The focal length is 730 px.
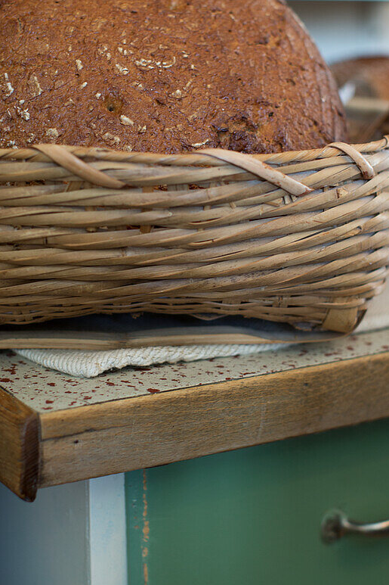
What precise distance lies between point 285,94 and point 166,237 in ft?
0.59

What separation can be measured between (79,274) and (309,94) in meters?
0.26

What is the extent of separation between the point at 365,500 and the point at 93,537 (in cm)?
28

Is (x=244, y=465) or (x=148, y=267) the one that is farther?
(x=244, y=465)

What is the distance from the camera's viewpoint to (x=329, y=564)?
694mm

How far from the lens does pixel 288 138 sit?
597mm

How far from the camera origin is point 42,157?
0.50m

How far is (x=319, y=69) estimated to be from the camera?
662mm

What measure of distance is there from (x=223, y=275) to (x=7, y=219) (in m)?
0.16

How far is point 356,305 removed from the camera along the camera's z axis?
0.62m

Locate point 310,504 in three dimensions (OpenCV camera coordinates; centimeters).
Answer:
(11, 19, 68)

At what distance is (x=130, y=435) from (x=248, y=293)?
5.6 inches

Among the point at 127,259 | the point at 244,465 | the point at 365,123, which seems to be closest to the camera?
the point at 127,259

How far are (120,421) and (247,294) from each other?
140 millimetres

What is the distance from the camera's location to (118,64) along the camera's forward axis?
1.85ft

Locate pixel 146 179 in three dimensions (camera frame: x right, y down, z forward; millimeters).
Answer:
(-32, -77, 499)

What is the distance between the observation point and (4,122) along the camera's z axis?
56cm

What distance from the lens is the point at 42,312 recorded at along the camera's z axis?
587 millimetres

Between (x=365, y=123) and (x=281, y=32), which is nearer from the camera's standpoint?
(x=281, y=32)

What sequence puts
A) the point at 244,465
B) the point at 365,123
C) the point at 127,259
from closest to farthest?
the point at 127,259 → the point at 244,465 → the point at 365,123

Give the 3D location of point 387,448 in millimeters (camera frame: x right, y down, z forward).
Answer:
(189, 151, 723)

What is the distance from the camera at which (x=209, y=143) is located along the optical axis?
56 cm
